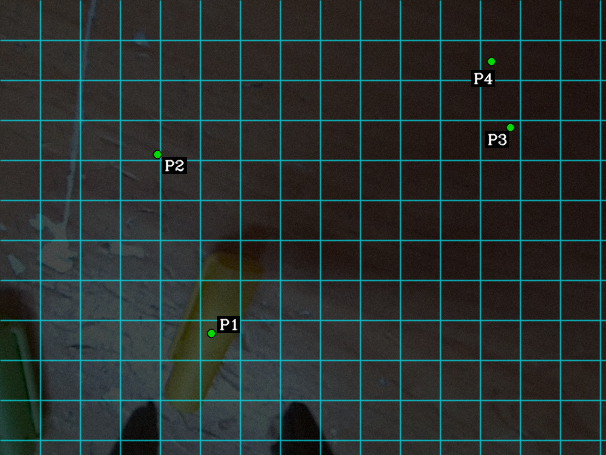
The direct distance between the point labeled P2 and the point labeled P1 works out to 44 mm.
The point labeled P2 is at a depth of 122 mm.
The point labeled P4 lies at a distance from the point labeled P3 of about 15 mm.
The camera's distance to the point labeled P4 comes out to 114 mm.
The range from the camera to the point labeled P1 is 123 mm.
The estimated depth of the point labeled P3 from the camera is 118 mm.
